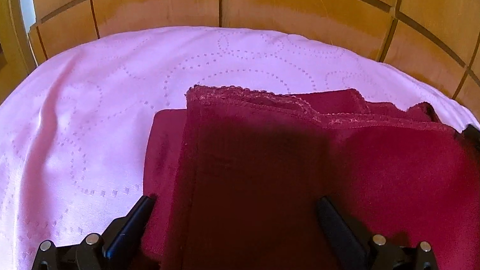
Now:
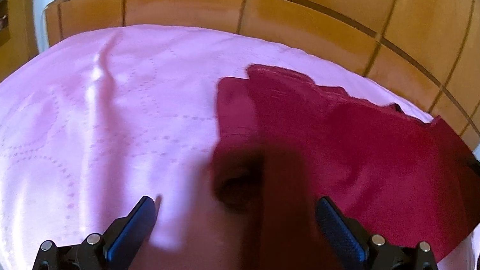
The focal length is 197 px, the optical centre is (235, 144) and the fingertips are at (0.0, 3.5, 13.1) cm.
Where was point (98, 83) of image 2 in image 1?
[36, 136]
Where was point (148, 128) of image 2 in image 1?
[69, 207]
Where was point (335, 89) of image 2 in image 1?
[347, 97]
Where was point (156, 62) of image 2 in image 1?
[104, 89]
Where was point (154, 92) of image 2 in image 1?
[86, 142]
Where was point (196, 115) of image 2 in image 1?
[117, 186]
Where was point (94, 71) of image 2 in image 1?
[39, 117]
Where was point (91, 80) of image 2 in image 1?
[35, 131]
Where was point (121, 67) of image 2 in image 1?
[68, 104]
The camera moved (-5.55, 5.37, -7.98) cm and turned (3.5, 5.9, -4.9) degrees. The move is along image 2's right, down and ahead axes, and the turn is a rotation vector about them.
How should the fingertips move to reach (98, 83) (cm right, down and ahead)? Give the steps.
In image 1: (36, 136)
Lens distortion: too large to triangulate
Depth ≈ 17.5 cm
Right of the camera ≈ -15.6 cm
Down from the camera ≈ -7.0 cm
From the fingertips = (right, down, depth) − fingertips = (-15.6, -7.0, 17.5) − (0.0, 3.5, 13.1) = (-15.6, -10.5, 4.4) cm
Between the fingers? no
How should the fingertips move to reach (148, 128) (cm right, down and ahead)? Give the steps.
In image 1: (69, 207)
Lens distortion: too large to triangulate
Depth ≈ 16.3 cm
Right of the camera ≈ -7.7 cm
Down from the camera ≈ -1.4 cm
From the fingertips = (right, down, depth) − fingertips = (-7.7, -1.4, 16.3) − (0.0, 3.5, 13.1) = (-7.7, -4.9, 3.2) cm
Between the fingers? no
